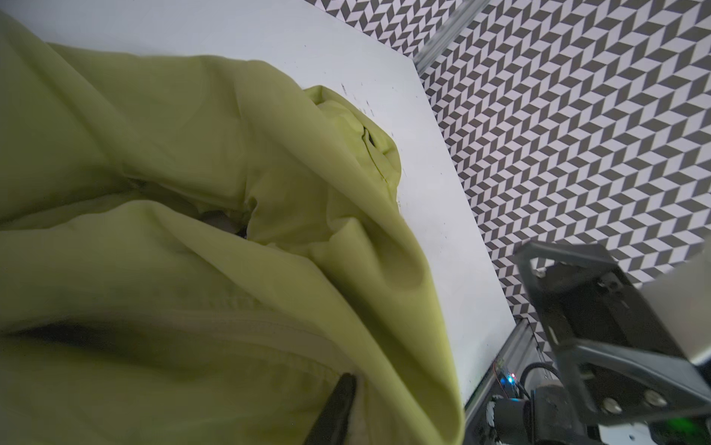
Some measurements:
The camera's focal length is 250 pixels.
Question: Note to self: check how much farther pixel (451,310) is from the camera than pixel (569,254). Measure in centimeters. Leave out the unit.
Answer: 27.1

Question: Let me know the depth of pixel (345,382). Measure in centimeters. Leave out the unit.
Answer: 8.2

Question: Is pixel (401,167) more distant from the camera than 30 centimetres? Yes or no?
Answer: Yes

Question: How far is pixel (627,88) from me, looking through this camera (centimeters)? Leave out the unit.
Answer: 43.2

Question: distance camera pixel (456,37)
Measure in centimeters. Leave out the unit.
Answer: 64.4

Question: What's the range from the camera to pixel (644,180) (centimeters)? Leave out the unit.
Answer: 42.4

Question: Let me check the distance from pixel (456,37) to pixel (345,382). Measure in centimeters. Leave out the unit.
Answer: 78.5

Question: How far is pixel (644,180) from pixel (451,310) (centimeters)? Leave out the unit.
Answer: 43.1

